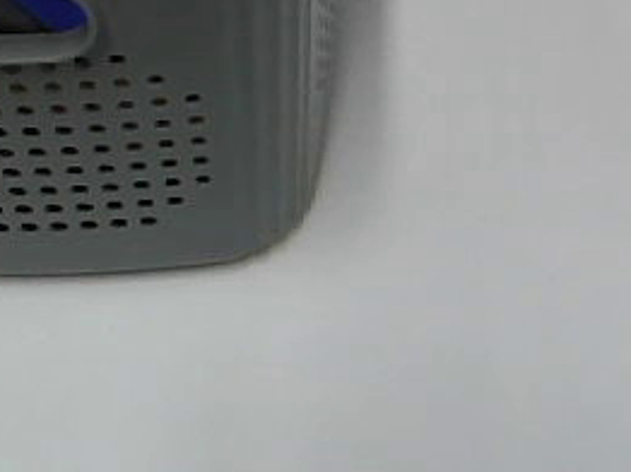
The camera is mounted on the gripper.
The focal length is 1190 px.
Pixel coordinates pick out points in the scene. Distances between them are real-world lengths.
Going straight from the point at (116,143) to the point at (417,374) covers 5.2 inches.
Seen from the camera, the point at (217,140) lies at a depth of 15.0 inches.
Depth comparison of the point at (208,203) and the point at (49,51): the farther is the point at (208,203).
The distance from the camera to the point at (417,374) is 16.4 inches.
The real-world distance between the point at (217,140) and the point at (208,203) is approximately 1.3 inches.
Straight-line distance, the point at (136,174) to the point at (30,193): 1.4 inches.
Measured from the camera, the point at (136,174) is 15.3 inches away.
